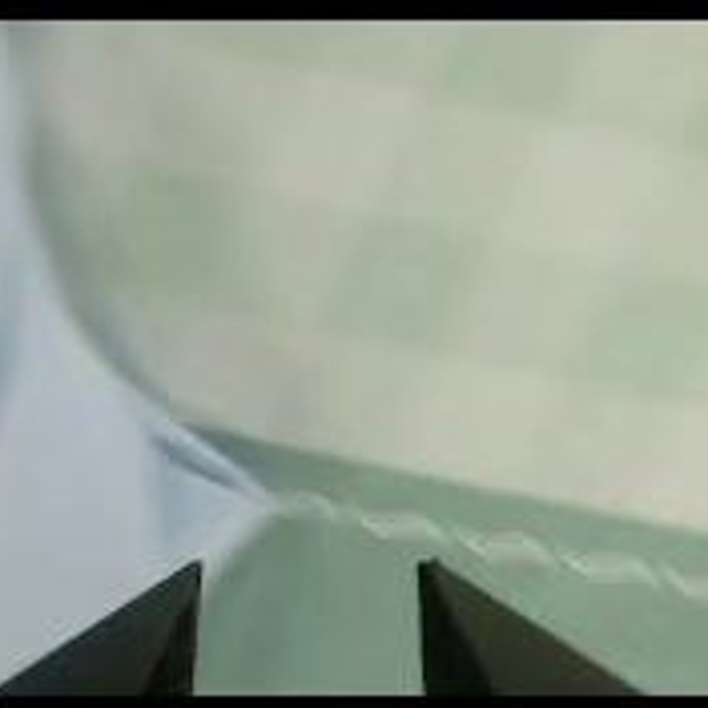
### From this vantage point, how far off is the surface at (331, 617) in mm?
305 millimeters

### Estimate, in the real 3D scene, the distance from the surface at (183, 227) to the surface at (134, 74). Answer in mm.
49 millimeters

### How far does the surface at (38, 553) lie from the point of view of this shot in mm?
301 millimeters

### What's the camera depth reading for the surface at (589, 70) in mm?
287 millimeters

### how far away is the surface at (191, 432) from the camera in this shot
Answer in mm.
298 millimeters

